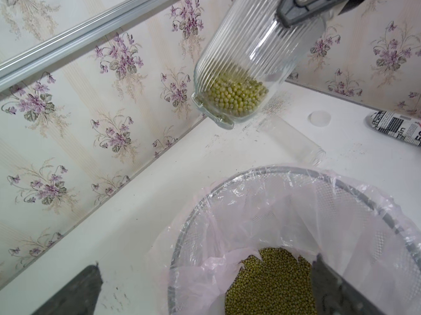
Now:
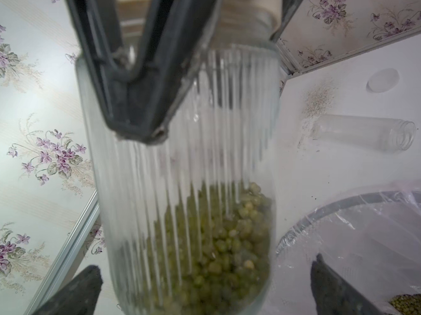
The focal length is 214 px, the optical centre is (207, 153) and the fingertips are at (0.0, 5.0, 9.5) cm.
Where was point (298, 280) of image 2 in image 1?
[235, 206]
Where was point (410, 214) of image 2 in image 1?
[327, 190]
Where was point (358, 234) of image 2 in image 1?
[287, 193]
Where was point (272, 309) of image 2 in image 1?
[210, 214]
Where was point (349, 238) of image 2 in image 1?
[283, 192]
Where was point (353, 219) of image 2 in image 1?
[296, 181]
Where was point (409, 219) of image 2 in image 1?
[323, 193]
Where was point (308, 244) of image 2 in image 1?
[254, 185]
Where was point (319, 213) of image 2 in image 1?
[275, 168]
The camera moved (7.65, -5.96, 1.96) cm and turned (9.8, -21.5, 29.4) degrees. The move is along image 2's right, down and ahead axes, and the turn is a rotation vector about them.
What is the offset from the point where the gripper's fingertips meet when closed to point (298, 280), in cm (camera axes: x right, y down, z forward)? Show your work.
In image 1: (235, 206)
Lens distortion: small
Corrected for the turn = (235, 206) rotated by (-9.8, 21.5, -29.4) degrees = (366, 209)
Disparity in y = 209 - 280 = -71 px
Pixels from centre = 209 - 153 = 56 px
Depth = (focal length * move down - pixels from centre * move ahead) / disparity = (214 * (-5.96) - 56 * 1.96) / (-71) = (-1275.44 - 109.76) / (-71) = -1385.2 / (-71) = 19.5 cm
Right of the camera ≈ 8.4 cm
Down from the camera ≈ 10.8 cm
Offset = (right, down, depth) - fingertips = (8.4, 10.8, 19.5) - (0.0, 5.0, 9.5) = (8.4, 5.8, 10.0) cm
Between the fingers? no
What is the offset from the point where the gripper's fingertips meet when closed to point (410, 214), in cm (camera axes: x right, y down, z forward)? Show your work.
In image 1: (327, 190)
Lens distortion: small
Corrected for the turn = (327, 190) rotated by (-9.8, 21.5, -29.4) degrees = (487, 132)
Disparity in y = 132 - 214 = -82 px
Pixels from centre = 132 - 153 = -21 px
Depth = (focal length * move down - pixels from centre * move ahead) / disparity = (214 * (-5.96) - (-21) * 1.96) / (-82) = (-1275.44 - (-41.16)) / (-82) = -1234.28 / (-82) = 15.1 cm
Right of the camera ≈ 14.4 cm
Down from the camera ≈ 4.0 cm
Offset = (right, down, depth) - fingertips = (14.4, 4.0, 15.1) - (0.0, 5.0, 9.5) = (14.4, -1.0, 5.6) cm
Between the fingers? no
